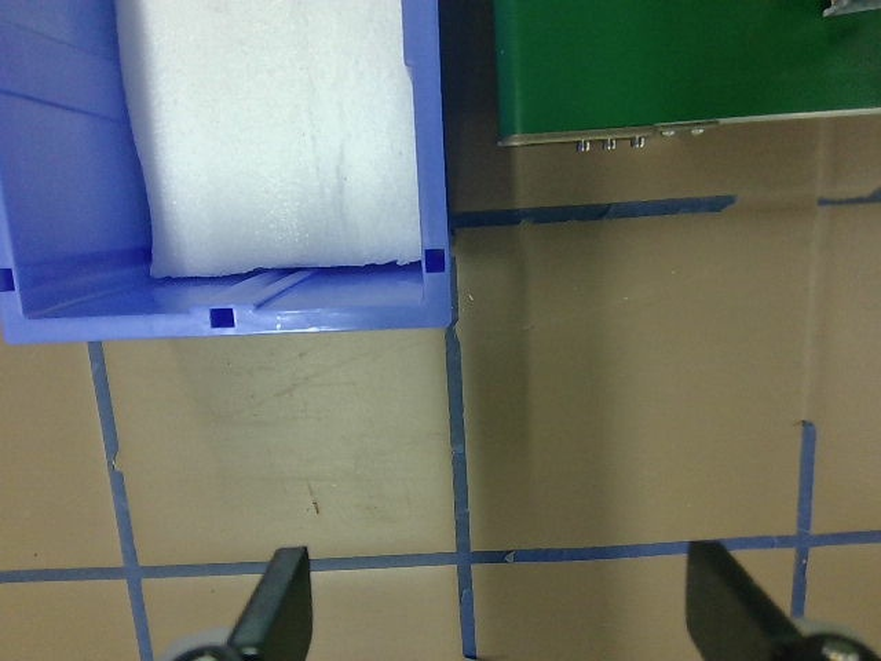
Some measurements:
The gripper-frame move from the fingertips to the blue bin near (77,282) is 0.200 m to the left, 0.064 m up and 0.170 m forward.
